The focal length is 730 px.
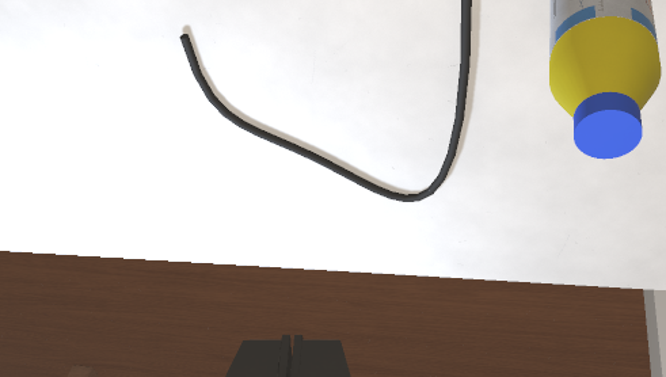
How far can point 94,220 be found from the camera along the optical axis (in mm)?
715

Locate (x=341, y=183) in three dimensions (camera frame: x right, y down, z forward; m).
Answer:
(0.007, -0.004, 0.605)

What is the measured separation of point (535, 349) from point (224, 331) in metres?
1.083

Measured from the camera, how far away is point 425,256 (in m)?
0.651

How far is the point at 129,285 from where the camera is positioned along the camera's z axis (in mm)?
2512

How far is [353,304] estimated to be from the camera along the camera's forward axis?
2318mm

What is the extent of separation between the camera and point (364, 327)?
240.0 centimetres

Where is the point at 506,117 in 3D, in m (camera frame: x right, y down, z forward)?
(0.124, -0.051, 0.521)

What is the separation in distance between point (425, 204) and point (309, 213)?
0.105 metres

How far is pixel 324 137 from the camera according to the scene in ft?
1.877

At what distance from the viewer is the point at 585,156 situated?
53.2 centimetres

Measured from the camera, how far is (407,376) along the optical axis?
2.569 m
